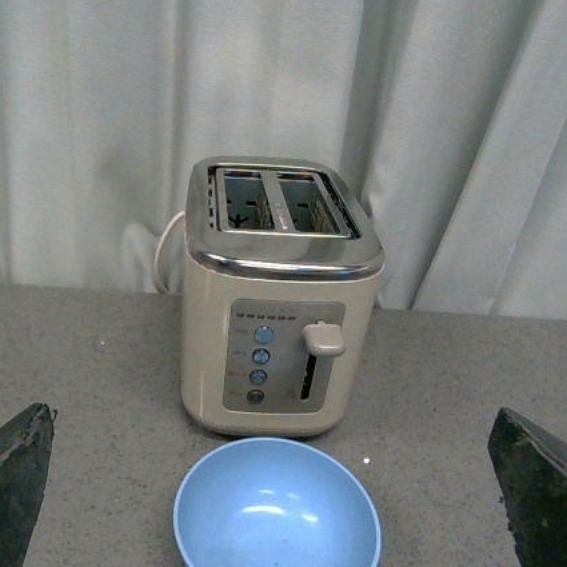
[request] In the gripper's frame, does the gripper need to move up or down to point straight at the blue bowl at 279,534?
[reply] down
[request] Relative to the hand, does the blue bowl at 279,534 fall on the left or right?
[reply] right
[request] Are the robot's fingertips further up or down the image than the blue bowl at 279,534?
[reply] up
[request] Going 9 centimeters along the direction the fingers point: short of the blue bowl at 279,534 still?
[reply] yes
